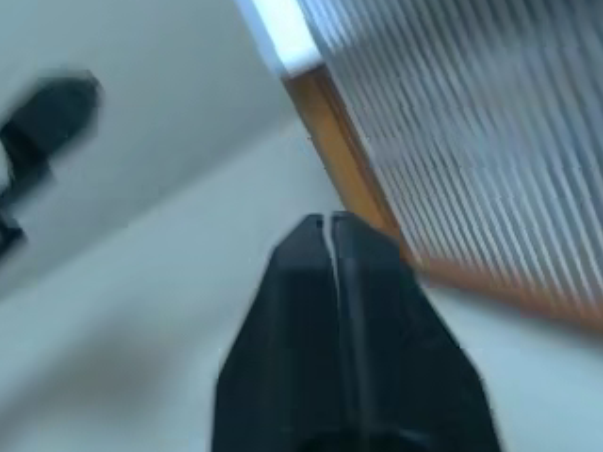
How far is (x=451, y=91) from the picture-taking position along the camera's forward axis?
29.0cm

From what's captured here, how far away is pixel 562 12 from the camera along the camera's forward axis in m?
0.23

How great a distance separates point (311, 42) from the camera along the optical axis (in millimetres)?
338

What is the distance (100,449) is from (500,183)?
0.27 m

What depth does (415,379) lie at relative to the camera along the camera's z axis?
7.8 cm

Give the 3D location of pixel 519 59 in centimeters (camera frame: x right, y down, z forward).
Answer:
(7.3, -5.7, 25.2)

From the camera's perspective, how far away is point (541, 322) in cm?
32.9

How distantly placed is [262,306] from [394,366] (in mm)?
16

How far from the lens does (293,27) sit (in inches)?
13.24

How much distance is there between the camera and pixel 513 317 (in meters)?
0.34

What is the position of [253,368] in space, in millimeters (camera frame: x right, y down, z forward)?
(-5, 15, 80)

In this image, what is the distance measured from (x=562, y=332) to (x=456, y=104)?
10.7 centimetres

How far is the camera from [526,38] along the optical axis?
244 millimetres

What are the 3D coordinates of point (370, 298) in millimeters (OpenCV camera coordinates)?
(8, 8, 85)

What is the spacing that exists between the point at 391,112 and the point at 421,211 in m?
0.06

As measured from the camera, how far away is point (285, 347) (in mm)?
80

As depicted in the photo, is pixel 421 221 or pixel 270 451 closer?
pixel 270 451

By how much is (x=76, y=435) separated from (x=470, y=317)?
25.1 centimetres

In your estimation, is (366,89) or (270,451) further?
(366,89)
